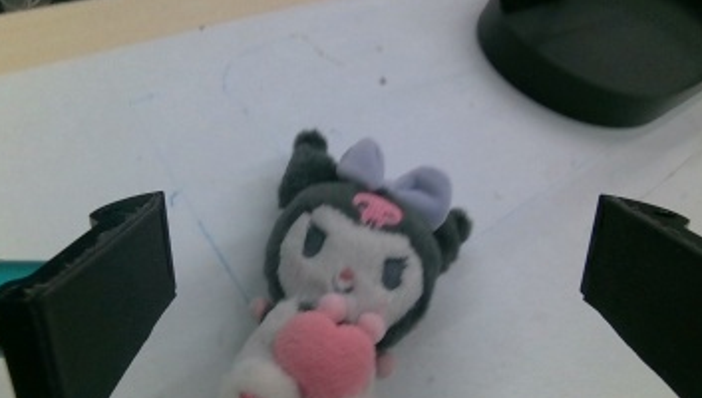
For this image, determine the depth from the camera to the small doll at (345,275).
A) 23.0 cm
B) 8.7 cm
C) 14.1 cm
C) 14.1 cm
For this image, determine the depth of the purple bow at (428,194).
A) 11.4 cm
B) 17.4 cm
B) 17.4 cm
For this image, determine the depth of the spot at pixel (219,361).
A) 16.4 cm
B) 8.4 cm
A) 16.4 cm
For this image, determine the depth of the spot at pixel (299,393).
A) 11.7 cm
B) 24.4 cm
A) 11.7 cm
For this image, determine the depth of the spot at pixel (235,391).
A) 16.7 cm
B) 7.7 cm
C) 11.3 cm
C) 11.3 cm
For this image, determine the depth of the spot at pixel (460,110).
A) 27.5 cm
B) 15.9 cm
A) 27.5 cm
